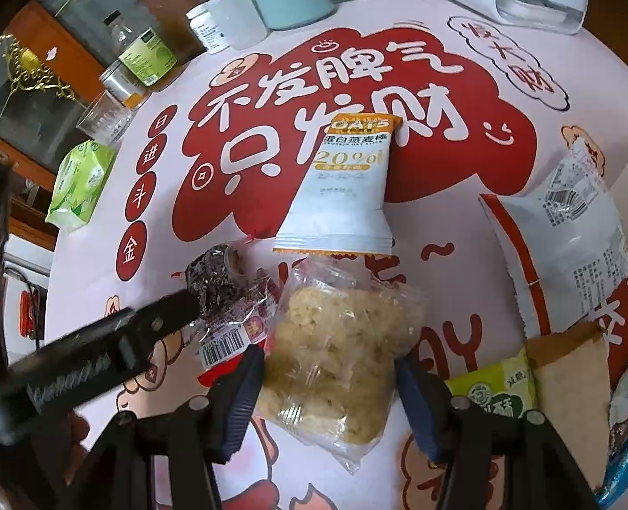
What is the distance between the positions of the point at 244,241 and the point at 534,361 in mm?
197

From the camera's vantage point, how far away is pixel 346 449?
92 mm

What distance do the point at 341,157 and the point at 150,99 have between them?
0.44 m

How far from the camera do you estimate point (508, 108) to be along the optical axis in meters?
0.16

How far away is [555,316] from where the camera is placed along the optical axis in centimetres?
9.8

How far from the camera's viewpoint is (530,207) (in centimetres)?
9.3

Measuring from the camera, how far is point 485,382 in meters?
0.10

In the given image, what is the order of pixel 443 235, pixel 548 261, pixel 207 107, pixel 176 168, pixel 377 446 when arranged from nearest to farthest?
pixel 548 261, pixel 377 446, pixel 443 235, pixel 176 168, pixel 207 107

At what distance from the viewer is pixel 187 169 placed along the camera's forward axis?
23.8 centimetres

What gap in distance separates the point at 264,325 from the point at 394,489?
0.419 ft

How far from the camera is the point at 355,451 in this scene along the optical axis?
0.09m

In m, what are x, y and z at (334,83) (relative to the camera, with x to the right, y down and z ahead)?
(0.017, -0.163, 0.221)

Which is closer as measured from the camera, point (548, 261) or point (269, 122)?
point (548, 261)

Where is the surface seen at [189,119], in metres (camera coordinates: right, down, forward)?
(-0.152, -0.167, 0.277)

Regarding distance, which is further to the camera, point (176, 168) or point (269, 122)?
point (176, 168)

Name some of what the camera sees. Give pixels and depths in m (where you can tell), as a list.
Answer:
- glass (105, 119)
- dark snack packet (221, 283): 0.166 m
- small yellow-green packet (497, 390): 0.097 m
- large white-and-red bag (564, 248)
- white-and-orange oat bar (346, 185): 0.134 m
- pale cracker packet (332, 350): 0.105 m

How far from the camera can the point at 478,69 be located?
185 millimetres

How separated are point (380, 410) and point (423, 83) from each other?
0.25 m
